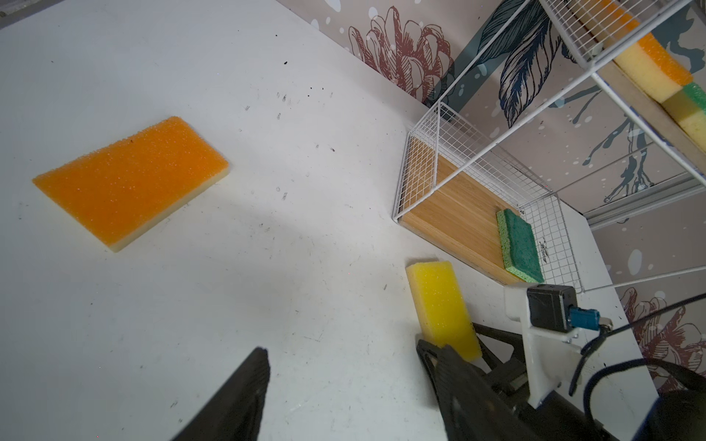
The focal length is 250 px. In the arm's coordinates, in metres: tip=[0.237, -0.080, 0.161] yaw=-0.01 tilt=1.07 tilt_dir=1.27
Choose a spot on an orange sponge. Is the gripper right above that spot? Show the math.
Orange sponge: at (129, 179)
Spot straight below the gripper: (263, 366)
Error right in the picture ≈ -0.133 m
Error up in the picture ≈ 0.126 m
Picture right, in the arm's axes = (cos(yaw), sin(yaw)) = (cos(-0.01), sin(-0.01)) = (1.000, -0.010)
Picture up, in the arm's axes = (-sin(yaw), cos(yaw)) = (0.010, 1.000)
Move = error right * picture right + error up * picture up = -0.133 * (1.000, -0.010) + 0.126 * (0.010, 1.000) = (-0.132, 0.127) m
Goal = tip + move = (0.237, -0.080) + (-0.132, 0.127) = (0.105, 0.047) m
Distance to move = sqrt((-0.132)^2 + 0.127^2) = 0.183 m
Lined up (within 0.02 m)? 0.183 >= 0.02, so no
